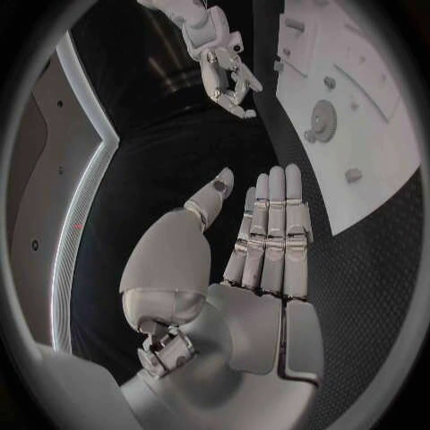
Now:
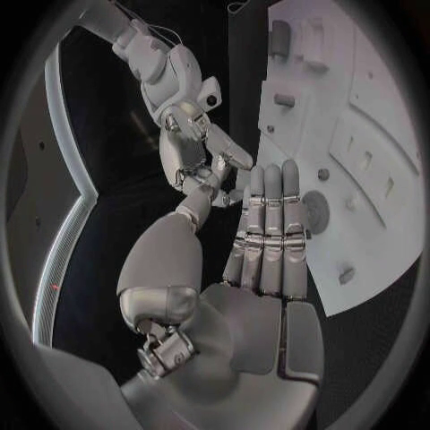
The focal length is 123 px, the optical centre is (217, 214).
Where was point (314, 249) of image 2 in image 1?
[322, 158]
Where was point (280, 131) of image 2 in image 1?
[295, 52]
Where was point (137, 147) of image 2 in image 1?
[157, 89]
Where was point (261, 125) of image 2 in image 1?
[279, 52]
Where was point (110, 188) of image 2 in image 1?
[130, 133]
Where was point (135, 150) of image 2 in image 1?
[155, 93]
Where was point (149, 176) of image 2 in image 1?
[169, 117]
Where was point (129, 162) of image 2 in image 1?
[149, 105]
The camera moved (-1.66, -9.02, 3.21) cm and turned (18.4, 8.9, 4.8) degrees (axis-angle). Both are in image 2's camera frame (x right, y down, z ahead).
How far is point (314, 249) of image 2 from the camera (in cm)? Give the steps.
In image 1: (322, 158)
Lens distortion: too large to triangulate
Depth ≈ 18.7 cm
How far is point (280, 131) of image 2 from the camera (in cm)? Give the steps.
In image 1: (295, 52)
Lens distortion: too large to triangulate
Depth ≈ 21.5 cm
